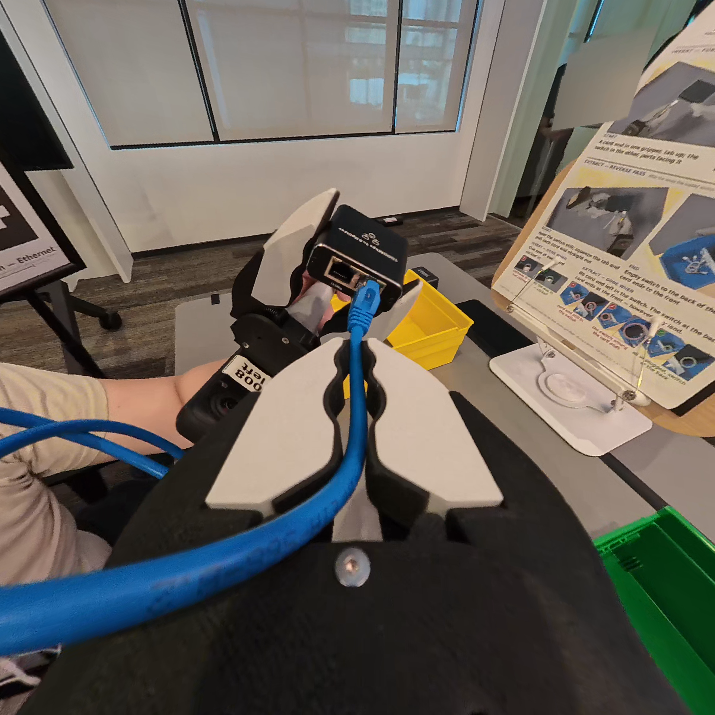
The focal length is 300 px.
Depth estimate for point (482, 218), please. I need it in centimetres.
326.6cm

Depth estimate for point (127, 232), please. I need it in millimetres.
2372mm

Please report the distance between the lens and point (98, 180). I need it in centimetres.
212.7cm

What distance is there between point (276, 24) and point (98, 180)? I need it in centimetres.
165.3cm

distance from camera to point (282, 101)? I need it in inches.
92.1in

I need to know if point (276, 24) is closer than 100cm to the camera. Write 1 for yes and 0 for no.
0

